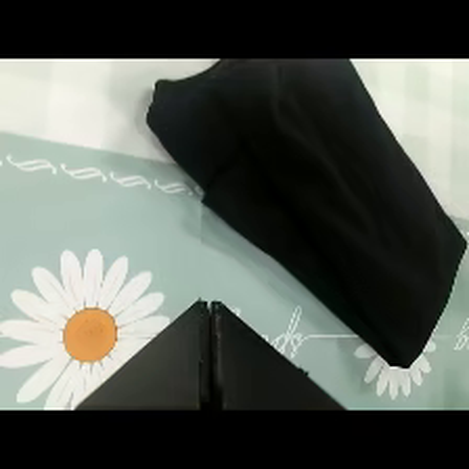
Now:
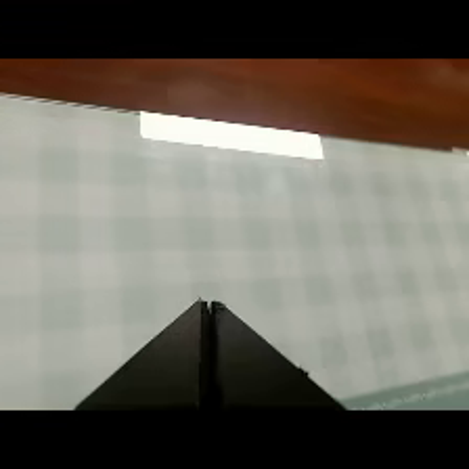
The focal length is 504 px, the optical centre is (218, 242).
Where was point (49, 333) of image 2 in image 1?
out of view
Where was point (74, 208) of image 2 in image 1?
out of view
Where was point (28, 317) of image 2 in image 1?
out of view
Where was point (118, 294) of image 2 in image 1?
out of view
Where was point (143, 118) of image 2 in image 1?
out of view
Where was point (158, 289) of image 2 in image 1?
out of view
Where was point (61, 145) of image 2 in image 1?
out of view
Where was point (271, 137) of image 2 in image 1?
out of view
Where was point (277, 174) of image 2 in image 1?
out of view
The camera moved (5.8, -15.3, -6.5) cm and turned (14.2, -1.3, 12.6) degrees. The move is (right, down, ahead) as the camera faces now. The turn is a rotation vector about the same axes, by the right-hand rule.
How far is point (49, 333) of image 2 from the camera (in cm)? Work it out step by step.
Match in image 1: out of view, so can't triangulate
Estimated depth ≈ 46.4 cm
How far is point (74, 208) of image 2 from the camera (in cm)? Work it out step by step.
Match in image 1: out of view, so can't triangulate
Estimated depth ≈ 51.6 cm
